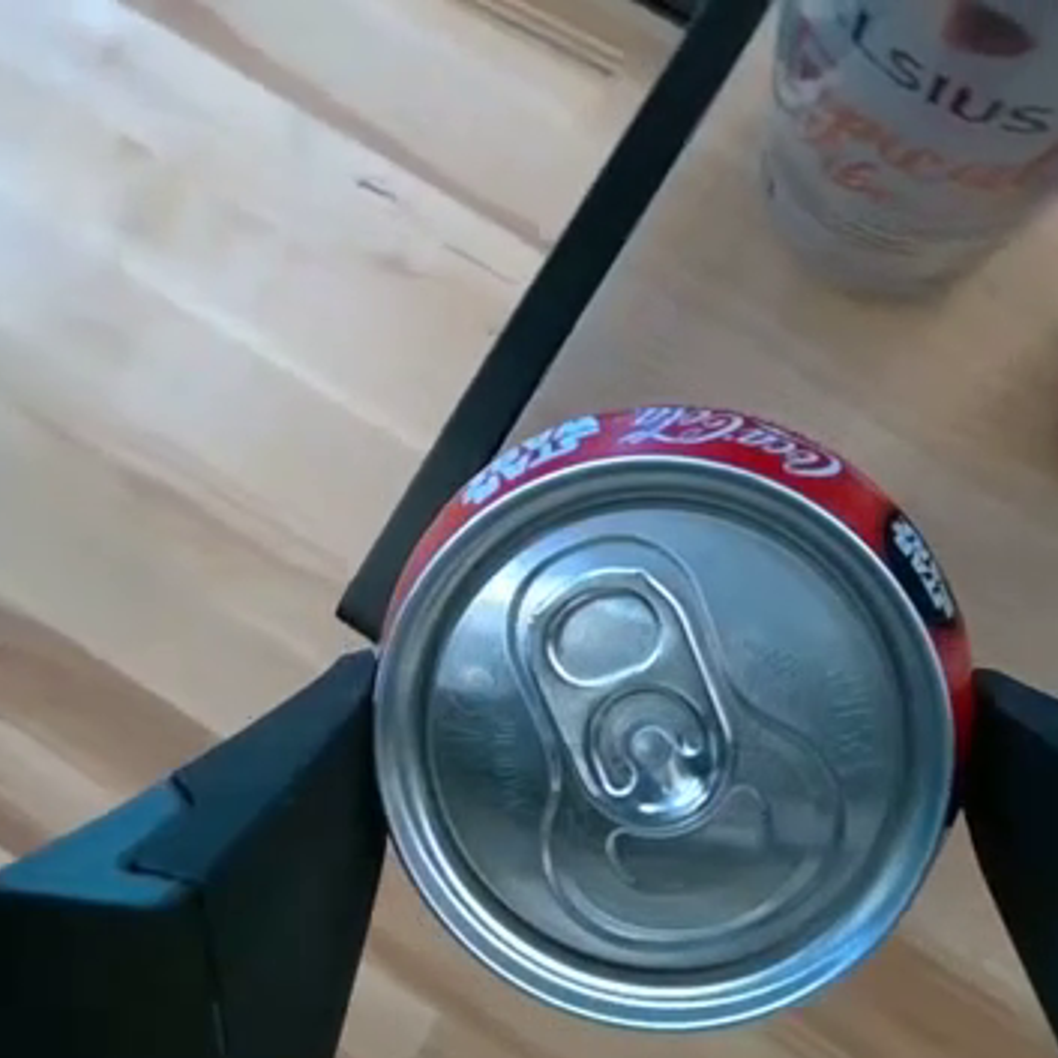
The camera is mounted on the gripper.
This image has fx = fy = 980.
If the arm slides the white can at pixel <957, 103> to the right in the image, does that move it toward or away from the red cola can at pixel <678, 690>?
away from

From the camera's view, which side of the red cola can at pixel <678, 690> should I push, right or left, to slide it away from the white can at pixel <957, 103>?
right

